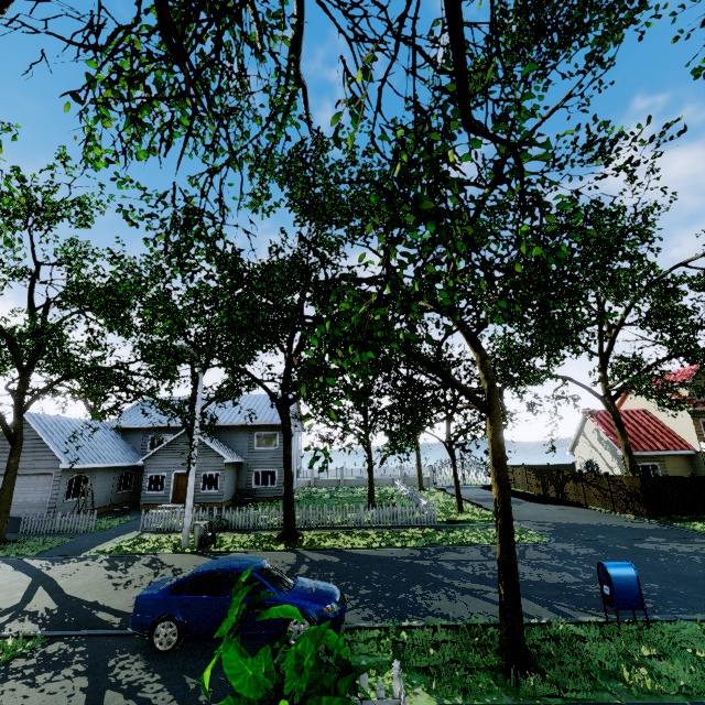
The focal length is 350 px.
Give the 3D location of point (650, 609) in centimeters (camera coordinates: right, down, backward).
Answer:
(732, 632, -866)

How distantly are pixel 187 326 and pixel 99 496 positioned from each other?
25421 millimetres

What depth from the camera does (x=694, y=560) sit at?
12.3 m

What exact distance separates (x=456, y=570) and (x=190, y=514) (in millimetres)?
11358

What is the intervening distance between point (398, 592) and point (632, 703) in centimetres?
580

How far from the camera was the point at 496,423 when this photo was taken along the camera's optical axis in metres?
7.64

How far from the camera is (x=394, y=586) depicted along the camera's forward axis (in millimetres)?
10578

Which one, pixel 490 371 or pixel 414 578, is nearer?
pixel 490 371

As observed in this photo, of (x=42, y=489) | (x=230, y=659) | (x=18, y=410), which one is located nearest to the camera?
(x=230, y=659)

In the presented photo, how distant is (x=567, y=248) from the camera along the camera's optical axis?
5188 mm

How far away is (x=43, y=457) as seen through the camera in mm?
21844

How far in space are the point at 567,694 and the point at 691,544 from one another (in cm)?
1366

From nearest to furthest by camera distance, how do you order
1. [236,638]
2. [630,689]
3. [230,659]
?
[230,659], [236,638], [630,689]

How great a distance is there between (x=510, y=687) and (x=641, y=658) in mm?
2849

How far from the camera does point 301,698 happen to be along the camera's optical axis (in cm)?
279

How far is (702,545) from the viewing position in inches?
553

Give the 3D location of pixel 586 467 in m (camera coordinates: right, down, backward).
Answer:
(19.84, 9.76, -29.88)

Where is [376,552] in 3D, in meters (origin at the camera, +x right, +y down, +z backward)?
(0.96, 8.12, -14.32)

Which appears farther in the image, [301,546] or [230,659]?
[301,546]

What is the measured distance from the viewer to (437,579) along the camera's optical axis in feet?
36.2

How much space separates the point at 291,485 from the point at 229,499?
523 inches

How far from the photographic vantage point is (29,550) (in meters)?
15.4

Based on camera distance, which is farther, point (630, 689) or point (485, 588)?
point (485, 588)
